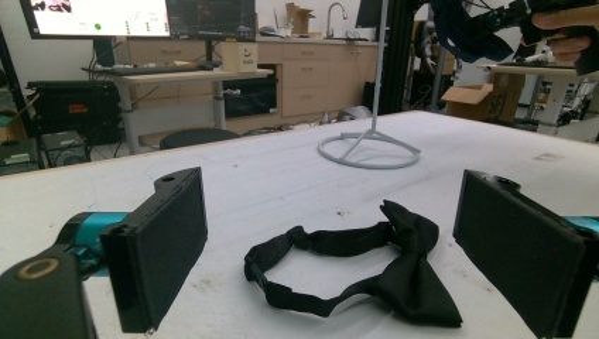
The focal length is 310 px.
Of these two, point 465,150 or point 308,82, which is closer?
point 465,150

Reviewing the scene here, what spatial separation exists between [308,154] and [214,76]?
1205 mm

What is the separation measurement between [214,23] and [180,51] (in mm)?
656

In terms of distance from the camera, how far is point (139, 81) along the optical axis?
1249 millimetres

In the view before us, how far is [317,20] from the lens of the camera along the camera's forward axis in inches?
122.09

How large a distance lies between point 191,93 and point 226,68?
0.906 meters

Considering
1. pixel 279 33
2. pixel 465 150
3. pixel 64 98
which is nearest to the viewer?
pixel 465 150

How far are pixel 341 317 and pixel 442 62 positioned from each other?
3.561 meters

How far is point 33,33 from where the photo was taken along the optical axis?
3.981 ft

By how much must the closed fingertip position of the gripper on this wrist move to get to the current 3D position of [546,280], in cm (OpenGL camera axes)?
(4.1, -1.5, 5.1)

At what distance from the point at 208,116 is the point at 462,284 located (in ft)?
6.691

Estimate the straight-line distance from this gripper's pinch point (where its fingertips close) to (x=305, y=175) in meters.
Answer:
0.232

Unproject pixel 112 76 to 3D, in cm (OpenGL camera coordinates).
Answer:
(-83.4, 41.2, -135.3)

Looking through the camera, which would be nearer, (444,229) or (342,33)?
(444,229)

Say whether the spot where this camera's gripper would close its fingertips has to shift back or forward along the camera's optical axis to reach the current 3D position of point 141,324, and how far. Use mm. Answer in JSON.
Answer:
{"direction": "back", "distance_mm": 51}

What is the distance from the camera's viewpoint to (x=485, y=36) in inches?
14.33

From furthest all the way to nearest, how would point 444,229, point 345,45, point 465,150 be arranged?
point 345,45
point 465,150
point 444,229

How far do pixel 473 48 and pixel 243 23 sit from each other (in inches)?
71.63

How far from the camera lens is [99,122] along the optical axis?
231.5 centimetres

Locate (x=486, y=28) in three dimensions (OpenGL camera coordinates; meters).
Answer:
(0.220, 0.166, -0.359)

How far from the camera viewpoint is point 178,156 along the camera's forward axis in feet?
1.290

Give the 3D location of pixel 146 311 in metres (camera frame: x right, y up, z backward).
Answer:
(-0.032, -0.029, -0.062)

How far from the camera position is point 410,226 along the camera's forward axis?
0.212 m

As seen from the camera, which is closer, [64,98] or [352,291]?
[352,291]

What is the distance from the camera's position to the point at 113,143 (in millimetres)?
2405

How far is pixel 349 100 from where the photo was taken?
11.077 ft

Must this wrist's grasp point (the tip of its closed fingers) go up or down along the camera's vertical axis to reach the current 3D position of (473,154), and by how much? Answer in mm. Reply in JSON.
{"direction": "up", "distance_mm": 28}
